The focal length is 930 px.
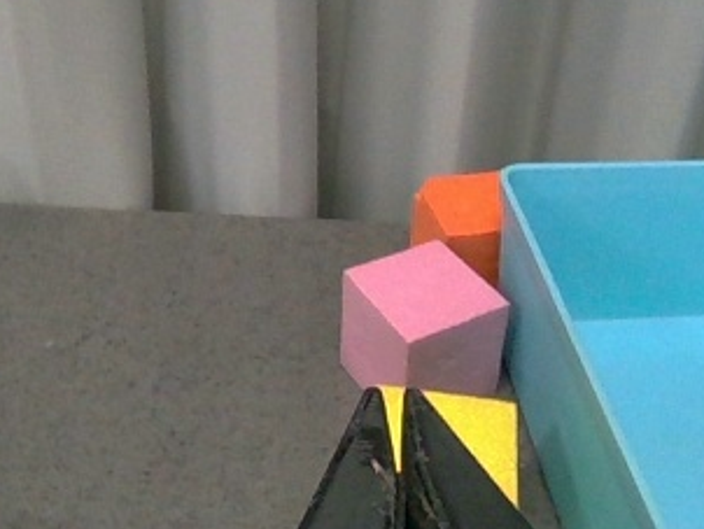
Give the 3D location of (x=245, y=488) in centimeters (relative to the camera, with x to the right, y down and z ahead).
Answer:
(-4.9, 10.2, 43.0)

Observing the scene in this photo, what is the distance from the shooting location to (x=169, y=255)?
1.886 ft

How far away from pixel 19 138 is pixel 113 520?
29.4 centimetres

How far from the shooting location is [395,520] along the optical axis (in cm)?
8.2

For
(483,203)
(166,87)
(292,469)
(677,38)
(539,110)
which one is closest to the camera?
(292,469)

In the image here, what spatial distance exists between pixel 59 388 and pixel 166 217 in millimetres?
166

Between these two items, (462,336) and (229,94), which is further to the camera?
(229,94)

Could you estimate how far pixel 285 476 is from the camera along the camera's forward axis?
436mm

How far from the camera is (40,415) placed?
46.0 cm

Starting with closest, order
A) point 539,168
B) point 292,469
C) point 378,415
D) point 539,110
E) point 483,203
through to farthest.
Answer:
point 378,415 → point 292,469 → point 539,168 → point 483,203 → point 539,110

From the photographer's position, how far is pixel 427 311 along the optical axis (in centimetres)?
43.8

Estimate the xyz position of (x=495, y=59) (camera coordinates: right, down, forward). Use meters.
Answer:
(0.089, -0.129, 0.583)

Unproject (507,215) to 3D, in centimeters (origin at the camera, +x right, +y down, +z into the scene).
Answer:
(7.5, -2.5, 46.1)

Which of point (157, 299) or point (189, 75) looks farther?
point (189, 75)

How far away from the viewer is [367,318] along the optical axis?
45.2 centimetres

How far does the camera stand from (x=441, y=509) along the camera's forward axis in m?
0.081

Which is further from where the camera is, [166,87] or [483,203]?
[166,87]

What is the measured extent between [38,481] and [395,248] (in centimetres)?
26.3

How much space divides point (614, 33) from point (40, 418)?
1.366 feet

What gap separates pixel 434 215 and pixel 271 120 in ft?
0.430

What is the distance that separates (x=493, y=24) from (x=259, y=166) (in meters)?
0.173

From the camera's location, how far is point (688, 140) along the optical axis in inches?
23.85

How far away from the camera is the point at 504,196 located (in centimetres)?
46.0
